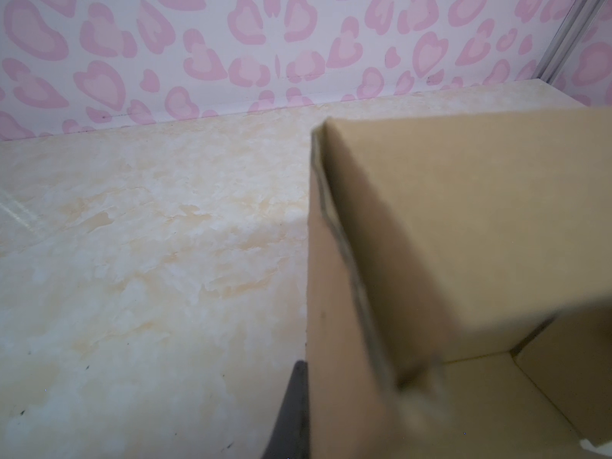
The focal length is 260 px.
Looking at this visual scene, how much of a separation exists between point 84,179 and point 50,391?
0.916ft

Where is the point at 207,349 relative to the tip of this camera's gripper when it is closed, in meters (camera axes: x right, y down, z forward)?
(-0.090, 0.051, 0.141)

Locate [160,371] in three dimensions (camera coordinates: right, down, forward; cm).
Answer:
(-12.6, 11.6, 22.5)

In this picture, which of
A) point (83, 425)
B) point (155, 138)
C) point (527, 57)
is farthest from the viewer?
point (527, 57)

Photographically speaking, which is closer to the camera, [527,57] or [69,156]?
[69,156]

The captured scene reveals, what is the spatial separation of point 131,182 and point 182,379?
0.931ft

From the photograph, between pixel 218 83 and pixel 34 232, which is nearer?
pixel 34 232

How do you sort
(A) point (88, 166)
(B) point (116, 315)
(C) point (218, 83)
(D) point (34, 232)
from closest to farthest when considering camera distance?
(B) point (116, 315), (D) point (34, 232), (A) point (88, 166), (C) point (218, 83)

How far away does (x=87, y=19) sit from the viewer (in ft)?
1.273

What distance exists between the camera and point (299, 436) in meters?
0.061

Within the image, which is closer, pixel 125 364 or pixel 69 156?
pixel 125 364

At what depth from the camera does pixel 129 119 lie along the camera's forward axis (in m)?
0.488

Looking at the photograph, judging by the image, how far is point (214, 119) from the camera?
0.478 m

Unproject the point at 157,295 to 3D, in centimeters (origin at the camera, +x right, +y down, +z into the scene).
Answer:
(-15.4, 6.4, 26.9)

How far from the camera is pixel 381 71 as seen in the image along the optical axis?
0.517 m

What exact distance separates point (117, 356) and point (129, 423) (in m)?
0.056

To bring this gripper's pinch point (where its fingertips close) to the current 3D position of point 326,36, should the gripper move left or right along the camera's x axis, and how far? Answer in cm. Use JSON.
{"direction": "right", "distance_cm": 3.7}

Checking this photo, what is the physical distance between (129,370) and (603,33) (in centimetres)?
89.8

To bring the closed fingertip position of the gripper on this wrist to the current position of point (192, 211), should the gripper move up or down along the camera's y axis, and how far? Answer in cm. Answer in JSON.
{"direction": "up", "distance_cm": 7.3}

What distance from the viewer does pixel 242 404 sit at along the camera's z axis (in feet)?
0.684

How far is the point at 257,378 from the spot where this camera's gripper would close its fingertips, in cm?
14.9

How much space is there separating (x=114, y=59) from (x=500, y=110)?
688mm

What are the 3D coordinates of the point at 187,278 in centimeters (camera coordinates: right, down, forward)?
(-12.8, 5.0, 28.0)

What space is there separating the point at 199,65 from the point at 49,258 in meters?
0.355

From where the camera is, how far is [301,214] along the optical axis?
33.1 cm

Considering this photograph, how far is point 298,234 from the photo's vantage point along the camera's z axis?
0.312 meters

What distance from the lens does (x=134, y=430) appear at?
0.201m
